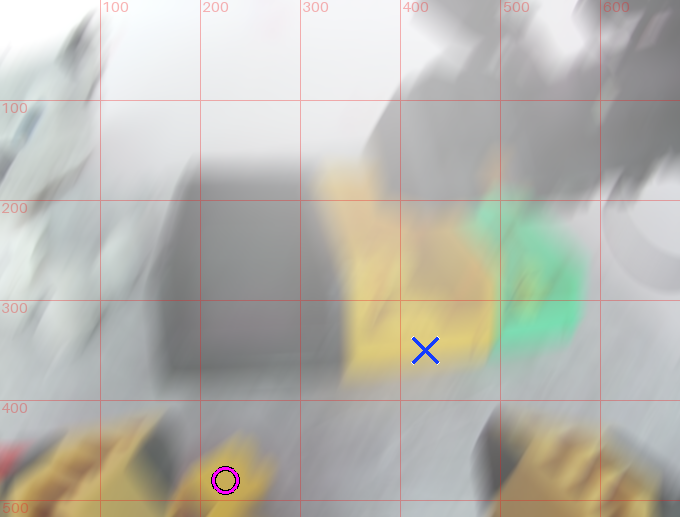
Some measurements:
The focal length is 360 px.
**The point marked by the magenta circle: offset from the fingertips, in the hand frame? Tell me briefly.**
5.7 cm to the left, 8.8 cm down and 3.0 cm forward, gripper frame.

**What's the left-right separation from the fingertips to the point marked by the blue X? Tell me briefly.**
It's 6.4 cm to the right.

